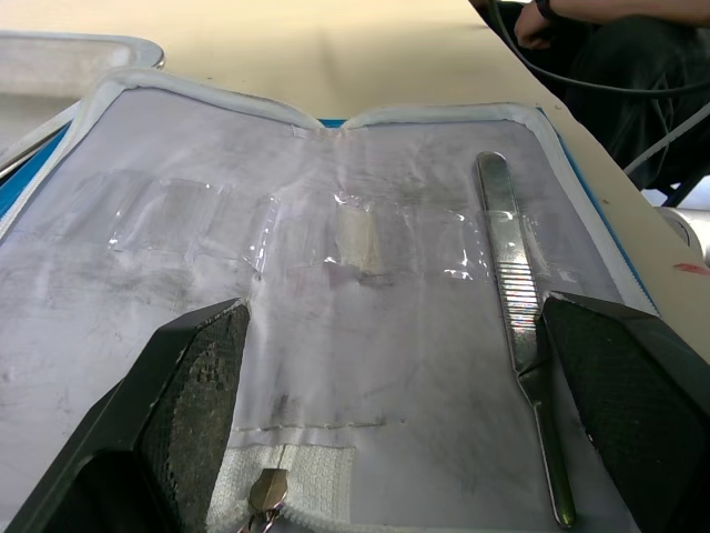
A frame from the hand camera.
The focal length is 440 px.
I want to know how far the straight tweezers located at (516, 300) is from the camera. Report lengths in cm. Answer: It's 10.5 cm away.
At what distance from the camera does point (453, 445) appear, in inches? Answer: Point (453, 445) sits about 3.1 in away.
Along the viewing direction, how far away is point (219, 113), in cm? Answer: It's about 17.0 cm away.
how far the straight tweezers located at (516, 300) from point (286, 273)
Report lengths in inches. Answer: Roughly 2.2 in in a straight line.
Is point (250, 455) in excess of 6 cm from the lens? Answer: yes
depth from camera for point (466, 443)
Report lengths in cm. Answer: I'd say 8.0 cm.
